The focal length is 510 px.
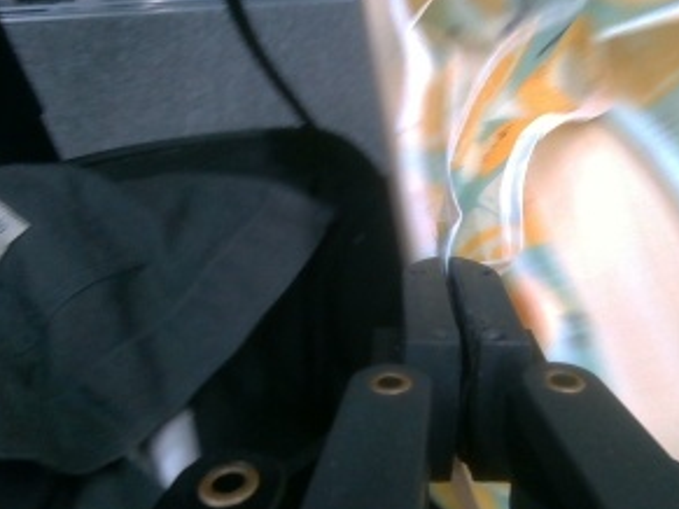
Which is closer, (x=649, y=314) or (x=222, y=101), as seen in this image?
(x=649, y=314)

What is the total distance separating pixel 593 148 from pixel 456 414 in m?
0.12

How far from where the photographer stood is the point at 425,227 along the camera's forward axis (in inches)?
5.38

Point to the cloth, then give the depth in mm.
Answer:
(652, 159), 156 mm

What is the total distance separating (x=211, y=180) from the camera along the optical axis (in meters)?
0.29

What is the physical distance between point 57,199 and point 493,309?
0.25 metres

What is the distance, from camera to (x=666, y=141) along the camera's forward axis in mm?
157

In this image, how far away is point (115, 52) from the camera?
42.26 inches

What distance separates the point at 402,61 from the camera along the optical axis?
16.6cm

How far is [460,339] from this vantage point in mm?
83

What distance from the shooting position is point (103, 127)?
1.00 metres

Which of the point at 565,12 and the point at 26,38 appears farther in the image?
the point at 26,38

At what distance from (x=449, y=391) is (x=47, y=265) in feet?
0.74

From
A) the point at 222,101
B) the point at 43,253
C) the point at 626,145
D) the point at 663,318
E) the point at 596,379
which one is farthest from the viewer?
the point at 222,101

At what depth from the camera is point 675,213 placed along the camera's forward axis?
14.6 cm

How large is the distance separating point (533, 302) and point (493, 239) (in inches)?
0.85

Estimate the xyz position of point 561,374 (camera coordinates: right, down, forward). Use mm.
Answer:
(31, 17, 67)

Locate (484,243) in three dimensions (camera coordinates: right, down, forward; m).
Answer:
(0.041, -0.003, 0.139)
